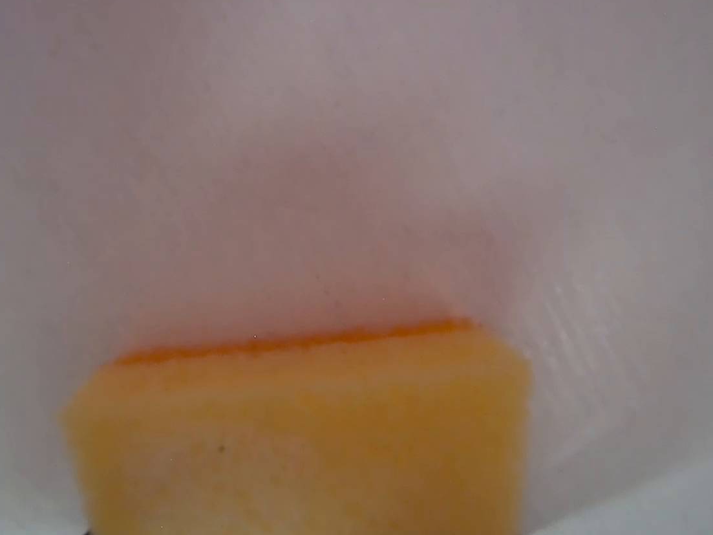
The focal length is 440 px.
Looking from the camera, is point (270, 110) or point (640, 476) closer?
point (270, 110)

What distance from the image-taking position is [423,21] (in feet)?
0.229

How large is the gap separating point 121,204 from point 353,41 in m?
0.045

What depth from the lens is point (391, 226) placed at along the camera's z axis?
0.254 ft

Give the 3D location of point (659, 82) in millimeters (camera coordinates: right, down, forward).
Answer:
(45, -26, 76)

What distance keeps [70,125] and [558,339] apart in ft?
0.303

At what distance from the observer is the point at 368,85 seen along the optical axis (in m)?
0.071

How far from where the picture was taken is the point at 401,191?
76mm

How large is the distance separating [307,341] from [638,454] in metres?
0.070

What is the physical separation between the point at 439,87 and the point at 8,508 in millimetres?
117

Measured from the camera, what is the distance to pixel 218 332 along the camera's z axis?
7.8 cm

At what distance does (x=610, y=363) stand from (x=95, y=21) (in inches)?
4.11

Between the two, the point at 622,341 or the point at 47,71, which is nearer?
the point at 47,71

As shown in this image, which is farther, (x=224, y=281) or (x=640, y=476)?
(x=640, y=476)

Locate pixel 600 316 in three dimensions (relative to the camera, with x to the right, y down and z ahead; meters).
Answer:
(0.043, 0.009, 0.086)

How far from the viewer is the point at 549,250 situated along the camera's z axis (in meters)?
0.082

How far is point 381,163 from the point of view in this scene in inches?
2.93

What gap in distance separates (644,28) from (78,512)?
0.132m

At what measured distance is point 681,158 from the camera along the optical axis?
0.261ft

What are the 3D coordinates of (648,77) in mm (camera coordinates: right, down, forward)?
(44, -27, 76)

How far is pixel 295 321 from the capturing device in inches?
3.15
